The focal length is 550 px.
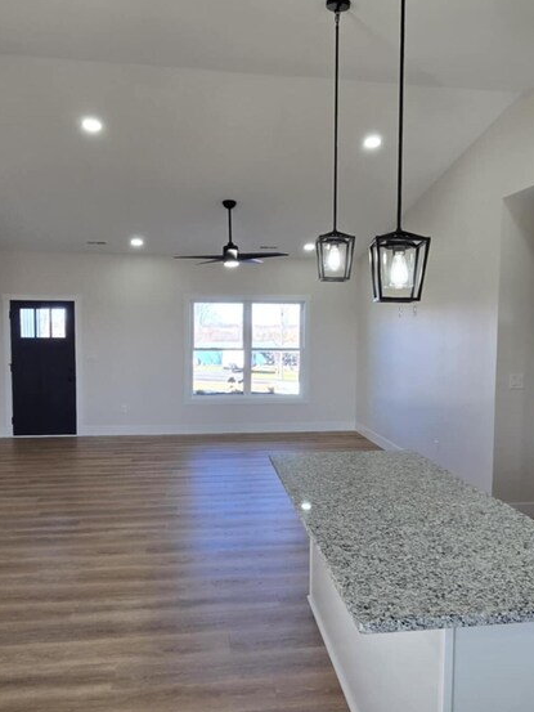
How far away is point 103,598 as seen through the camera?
335cm

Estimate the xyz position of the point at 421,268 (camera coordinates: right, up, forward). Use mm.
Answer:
(565, 317, 2010)

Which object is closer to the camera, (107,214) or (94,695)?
(94,695)

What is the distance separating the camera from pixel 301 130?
497 cm

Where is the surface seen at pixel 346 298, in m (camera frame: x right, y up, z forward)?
(1.27, 0.90, 8.70)

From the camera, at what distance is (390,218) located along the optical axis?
6.73 m

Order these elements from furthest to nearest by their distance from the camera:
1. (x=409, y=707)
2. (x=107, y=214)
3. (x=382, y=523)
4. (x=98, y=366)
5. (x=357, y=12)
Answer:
(x=98, y=366) → (x=107, y=214) → (x=357, y=12) → (x=382, y=523) → (x=409, y=707)

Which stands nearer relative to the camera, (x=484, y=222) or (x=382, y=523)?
(x=382, y=523)

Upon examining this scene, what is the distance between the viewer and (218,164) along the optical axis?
554 cm

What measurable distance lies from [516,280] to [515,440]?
53.9 inches

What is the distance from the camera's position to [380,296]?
2.01 meters

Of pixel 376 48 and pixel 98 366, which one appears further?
pixel 98 366

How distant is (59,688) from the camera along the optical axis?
98.9 inches

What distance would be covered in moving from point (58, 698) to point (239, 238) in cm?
584

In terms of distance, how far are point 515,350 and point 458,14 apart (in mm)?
2626

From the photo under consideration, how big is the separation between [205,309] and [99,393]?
2029mm

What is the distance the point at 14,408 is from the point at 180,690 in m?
6.83

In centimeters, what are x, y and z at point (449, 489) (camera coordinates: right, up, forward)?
(81, -59, 240)

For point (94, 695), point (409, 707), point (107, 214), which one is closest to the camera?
point (409, 707)

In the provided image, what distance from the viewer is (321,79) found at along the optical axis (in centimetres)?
436

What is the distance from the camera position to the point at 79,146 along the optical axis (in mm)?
5203

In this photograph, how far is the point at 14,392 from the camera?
329 inches

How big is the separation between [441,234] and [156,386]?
15.8 ft
